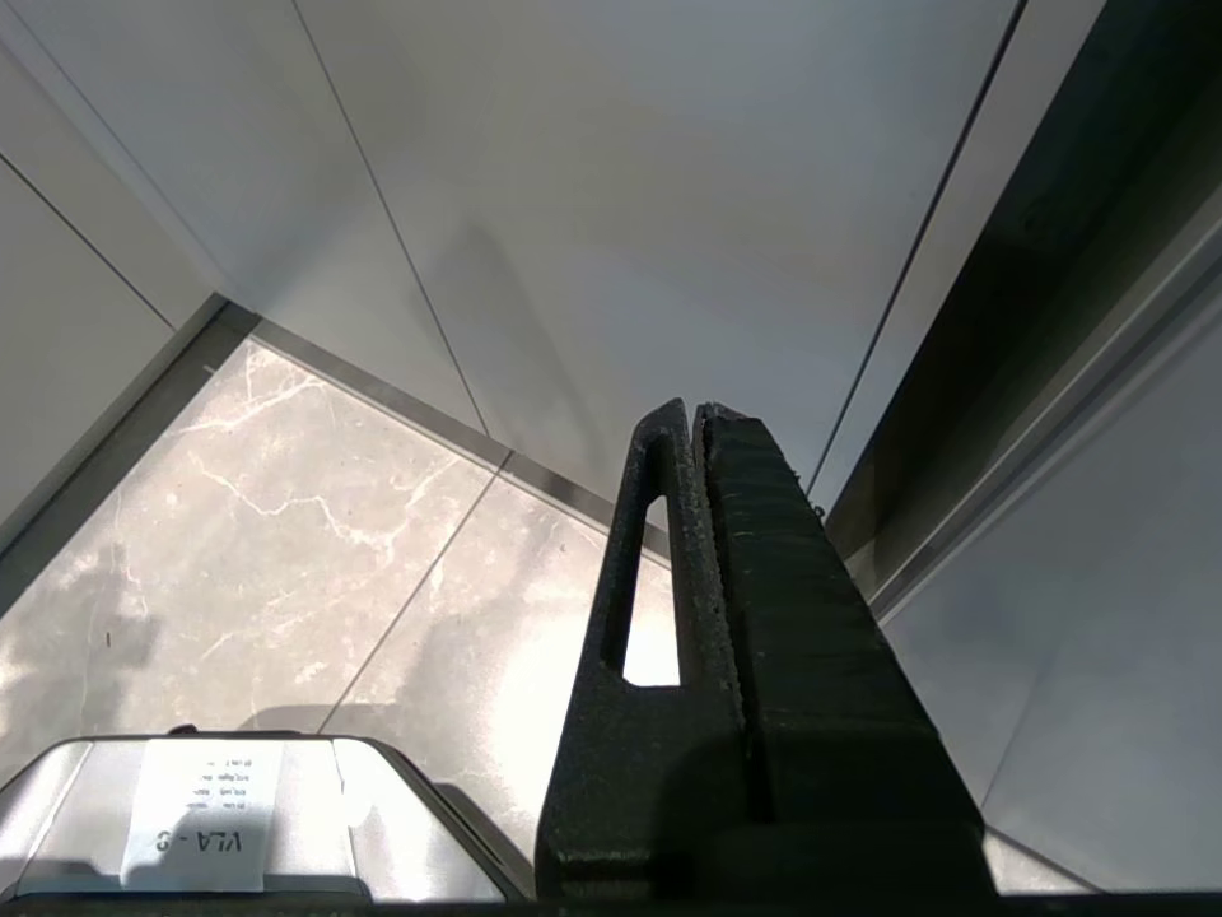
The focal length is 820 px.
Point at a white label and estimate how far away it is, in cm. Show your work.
Position in the image: (208, 778)
Edges: (134, 806), (270, 825)
Size in the image = sqrt((270 - 134)**2 + (825 - 806)**2) = 137 px
Physical size ~ 10.1 cm
Depth = focal length * physical size / size in the image = 820 * 10.1 / 137 = 60.5 cm
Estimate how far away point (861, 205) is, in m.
0.330
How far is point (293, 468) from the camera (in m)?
0.933
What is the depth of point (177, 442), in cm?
93.9
